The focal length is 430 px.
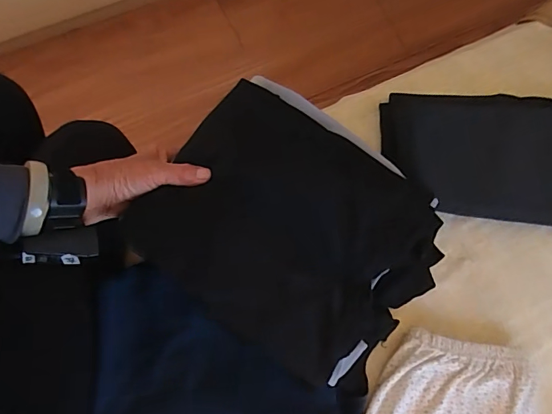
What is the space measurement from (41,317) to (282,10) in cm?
108.4

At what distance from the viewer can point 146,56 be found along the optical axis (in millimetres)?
1118

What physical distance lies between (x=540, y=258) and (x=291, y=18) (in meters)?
0.95

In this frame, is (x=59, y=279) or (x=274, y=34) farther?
(x=274, y=34)

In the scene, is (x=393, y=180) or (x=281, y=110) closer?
(x=393, y=180)

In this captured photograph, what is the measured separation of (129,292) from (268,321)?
0.15 meters

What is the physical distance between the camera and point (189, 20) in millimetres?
1190

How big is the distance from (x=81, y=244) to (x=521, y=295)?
1.755ft

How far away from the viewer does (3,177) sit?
1.275 ft

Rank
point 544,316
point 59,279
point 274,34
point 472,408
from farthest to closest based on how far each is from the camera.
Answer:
point 274,34, point 544,316, point 472,408, point 59,279

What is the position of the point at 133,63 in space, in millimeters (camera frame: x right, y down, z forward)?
(-375, -378, 1113)

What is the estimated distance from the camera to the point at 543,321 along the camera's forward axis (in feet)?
1.84

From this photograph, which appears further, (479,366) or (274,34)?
(274,34)

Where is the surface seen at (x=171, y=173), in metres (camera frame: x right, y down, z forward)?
(-0.117, -0.037, 0.476)

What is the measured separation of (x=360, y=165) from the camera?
0.47 m

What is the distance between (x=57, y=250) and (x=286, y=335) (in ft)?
0.81

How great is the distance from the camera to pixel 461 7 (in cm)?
126.0

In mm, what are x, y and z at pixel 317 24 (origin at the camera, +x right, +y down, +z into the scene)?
(119, -524, 1246)

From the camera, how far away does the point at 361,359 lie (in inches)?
18.70

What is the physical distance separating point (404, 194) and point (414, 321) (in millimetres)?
175

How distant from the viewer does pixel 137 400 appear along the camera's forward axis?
18.56 inches

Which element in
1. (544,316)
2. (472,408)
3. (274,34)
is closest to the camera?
(472,408)

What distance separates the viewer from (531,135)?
52.6 centimetres
